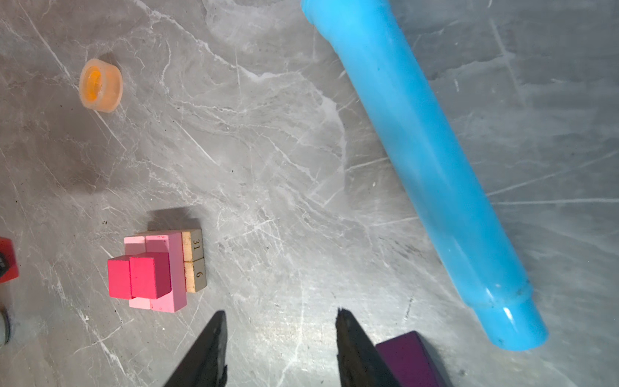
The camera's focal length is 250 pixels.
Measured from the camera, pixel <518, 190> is 15.0 cm away.
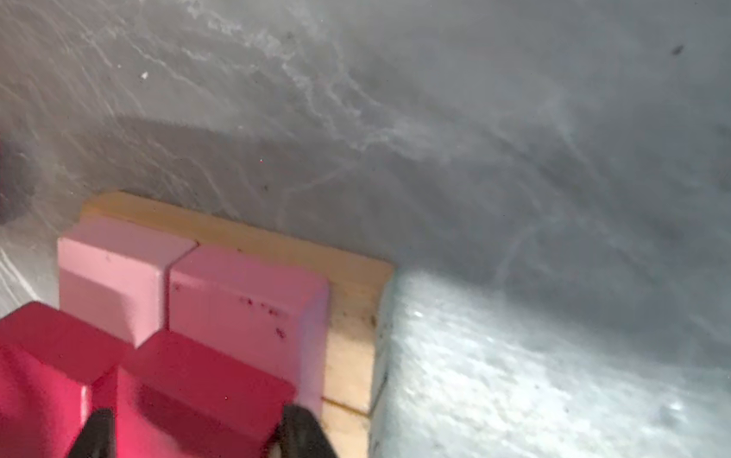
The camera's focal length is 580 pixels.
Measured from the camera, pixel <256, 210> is 13.7 cm away.
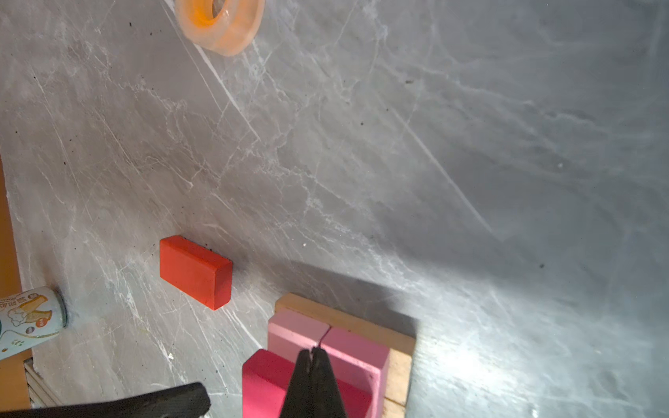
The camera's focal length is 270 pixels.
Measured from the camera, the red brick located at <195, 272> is 17.4 cm away.
